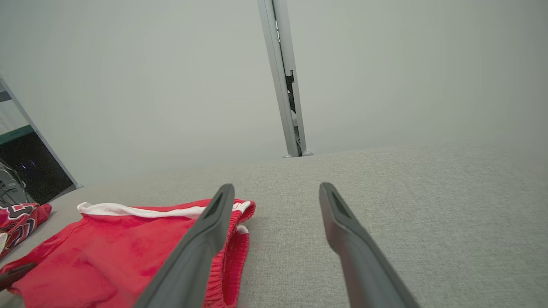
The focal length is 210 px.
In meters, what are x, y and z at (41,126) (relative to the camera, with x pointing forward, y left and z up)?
(0.788, 0.904, 0.174)

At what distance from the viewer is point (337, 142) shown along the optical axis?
69.7 centimetres

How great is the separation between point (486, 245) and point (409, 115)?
1.744 ft

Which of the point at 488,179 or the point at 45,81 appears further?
the point at 45,81

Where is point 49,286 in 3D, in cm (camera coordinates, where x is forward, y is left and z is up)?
(22.3, 25.1, -13.1)

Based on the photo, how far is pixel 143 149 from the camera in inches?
31.03

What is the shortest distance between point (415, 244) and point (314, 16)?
572 millimetres

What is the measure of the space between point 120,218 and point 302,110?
0.542 m

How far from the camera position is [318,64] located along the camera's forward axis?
0.587 meters

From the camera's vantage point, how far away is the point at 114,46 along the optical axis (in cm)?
62.0

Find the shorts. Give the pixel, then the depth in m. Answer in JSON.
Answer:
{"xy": [108, 243], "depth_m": 0.261}

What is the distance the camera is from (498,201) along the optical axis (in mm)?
226

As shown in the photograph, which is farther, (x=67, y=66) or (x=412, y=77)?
(x=67, y=66)

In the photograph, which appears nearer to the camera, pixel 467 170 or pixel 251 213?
pixel 251 213

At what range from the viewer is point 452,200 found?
240 millimetres

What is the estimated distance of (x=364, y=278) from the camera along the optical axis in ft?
0.197

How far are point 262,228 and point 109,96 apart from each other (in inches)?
30.33

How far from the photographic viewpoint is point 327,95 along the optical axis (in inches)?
24.68
